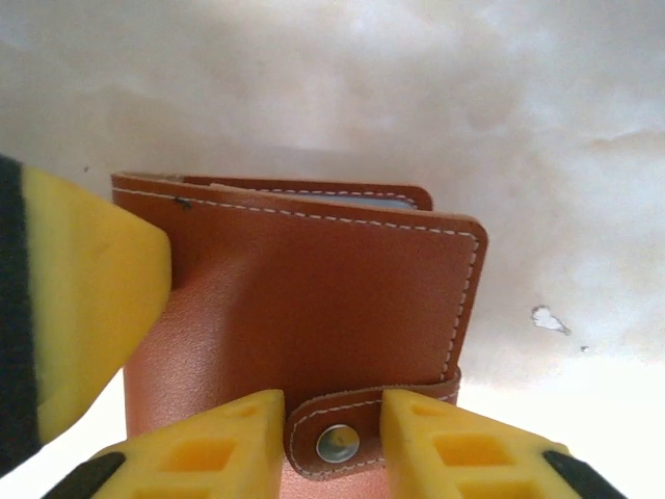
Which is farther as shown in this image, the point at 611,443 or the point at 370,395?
the point at 611,443

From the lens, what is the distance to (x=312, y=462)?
8.8 cm

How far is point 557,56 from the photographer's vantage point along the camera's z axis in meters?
0.089

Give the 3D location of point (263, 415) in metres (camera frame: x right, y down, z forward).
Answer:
(-0.013, 0.030, 0.076)

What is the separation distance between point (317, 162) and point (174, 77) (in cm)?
3.7

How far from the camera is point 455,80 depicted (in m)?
0.090

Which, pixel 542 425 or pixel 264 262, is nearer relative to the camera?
pixel 264 262

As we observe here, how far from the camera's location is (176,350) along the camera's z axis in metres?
0.091

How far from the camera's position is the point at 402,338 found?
8.7cm

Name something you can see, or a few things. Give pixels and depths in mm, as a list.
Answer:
- snap [333,444]: 88 mm

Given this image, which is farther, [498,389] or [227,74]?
[498,389]

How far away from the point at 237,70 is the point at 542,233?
8.1 cm

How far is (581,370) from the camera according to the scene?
110 mm

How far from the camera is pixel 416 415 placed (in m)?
0.076

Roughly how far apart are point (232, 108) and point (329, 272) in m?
0.044

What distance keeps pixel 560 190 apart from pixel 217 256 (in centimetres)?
8.0

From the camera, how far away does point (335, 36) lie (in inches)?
3.46

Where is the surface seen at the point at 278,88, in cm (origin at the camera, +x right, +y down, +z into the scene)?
(-1.2, -3.7, 9.1)
